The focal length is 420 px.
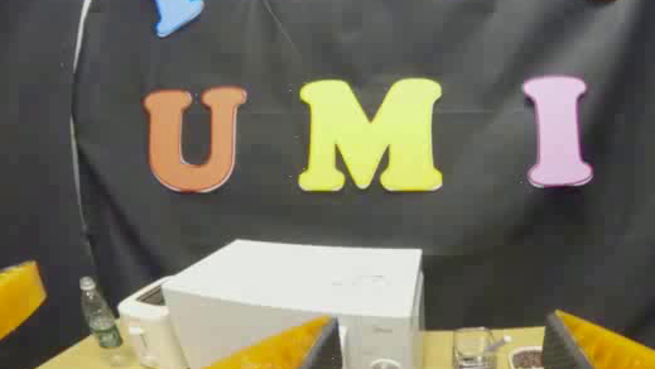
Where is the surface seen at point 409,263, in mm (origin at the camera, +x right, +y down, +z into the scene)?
(144, 164, 709)

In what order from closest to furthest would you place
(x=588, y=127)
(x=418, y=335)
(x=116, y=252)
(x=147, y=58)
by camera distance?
(x=418, y=335) < (x=588, y=127) < (x=147, y=58) < (x=116, y=252)

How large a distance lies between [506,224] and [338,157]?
0.454 m

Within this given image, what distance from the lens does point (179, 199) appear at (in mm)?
1038

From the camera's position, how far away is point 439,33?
903 mm

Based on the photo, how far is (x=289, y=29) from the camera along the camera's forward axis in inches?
38.82

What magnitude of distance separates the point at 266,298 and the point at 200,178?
1.825 feet

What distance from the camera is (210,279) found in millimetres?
650

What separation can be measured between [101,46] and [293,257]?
81.0 centimetres

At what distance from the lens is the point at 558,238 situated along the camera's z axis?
865 millimetres

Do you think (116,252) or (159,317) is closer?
(159,317)

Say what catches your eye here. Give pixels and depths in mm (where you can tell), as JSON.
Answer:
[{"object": "microwave oven", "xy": [299, 311], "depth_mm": 548}, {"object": "small dish", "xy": [528, 365], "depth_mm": 647}, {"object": "glass jar", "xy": [475, 358]}]

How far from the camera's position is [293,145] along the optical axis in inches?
40.41

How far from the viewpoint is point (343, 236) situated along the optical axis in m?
1.009

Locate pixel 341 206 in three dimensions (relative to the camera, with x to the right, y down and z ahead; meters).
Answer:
(0.034, 0.063, 1.014)

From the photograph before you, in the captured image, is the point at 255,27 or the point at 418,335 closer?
the point at 418,335

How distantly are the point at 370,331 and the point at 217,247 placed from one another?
0.632 meters

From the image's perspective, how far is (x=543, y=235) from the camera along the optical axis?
875 mm
